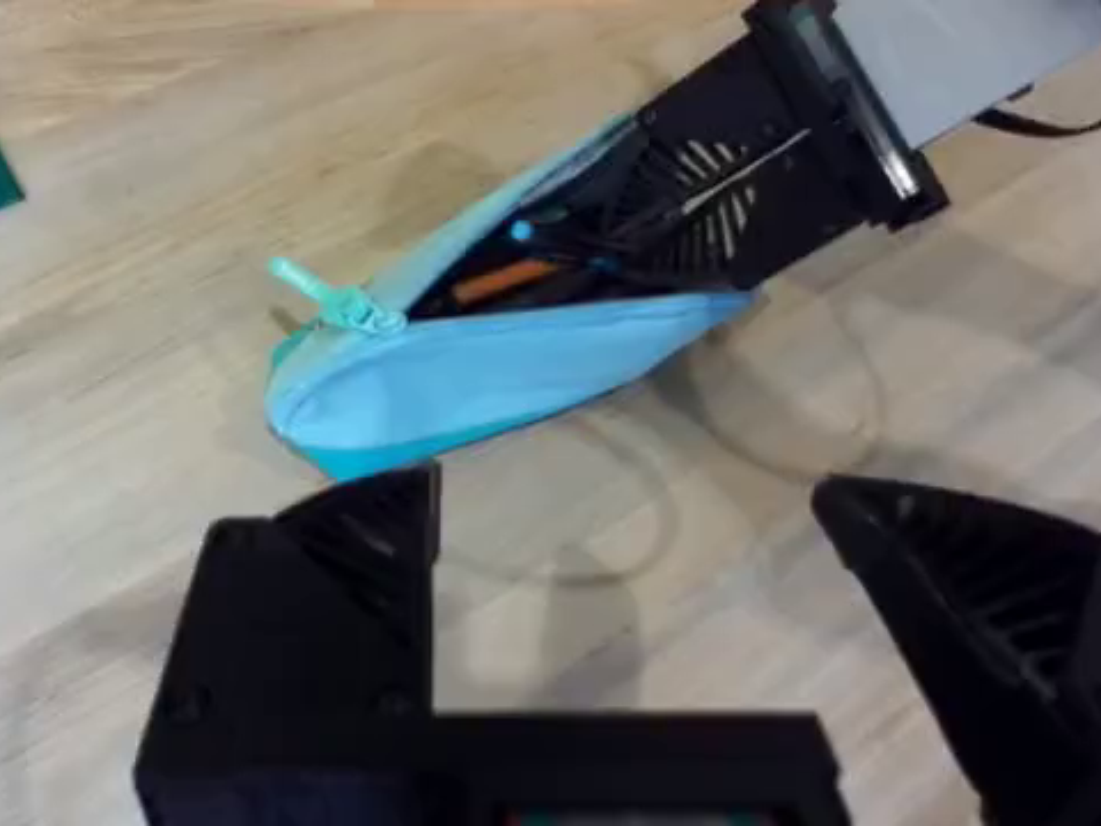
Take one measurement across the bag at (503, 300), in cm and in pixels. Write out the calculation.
True span ≈ 19.3 cm
Edge pixels: (267, 397), (685, 226)
Span in pixels = √((685 − 267)² + (397 − 226)²) = 452 px
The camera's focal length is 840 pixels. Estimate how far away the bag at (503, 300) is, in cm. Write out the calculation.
Distance = focal length × true span / span in pixels = 840 × 19.3 / 452 = 35.9 cm
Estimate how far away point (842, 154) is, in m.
0.301
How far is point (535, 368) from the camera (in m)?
0.368
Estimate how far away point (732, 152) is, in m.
0.327
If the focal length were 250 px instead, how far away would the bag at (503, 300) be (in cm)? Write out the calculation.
Distance = focal length × true span / span in pixels = 250 × 19.3 / 452 = 10.7 cm
